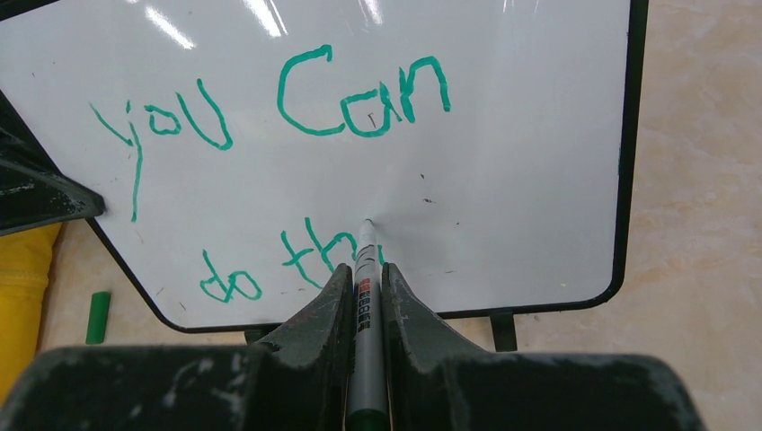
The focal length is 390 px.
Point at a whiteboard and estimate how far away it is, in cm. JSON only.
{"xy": [262, 121], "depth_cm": 18.2}
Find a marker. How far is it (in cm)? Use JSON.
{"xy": [368, 401], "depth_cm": 7.6}
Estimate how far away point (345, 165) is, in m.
0.190
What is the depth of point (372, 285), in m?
0.118
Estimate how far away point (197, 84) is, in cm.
17.7
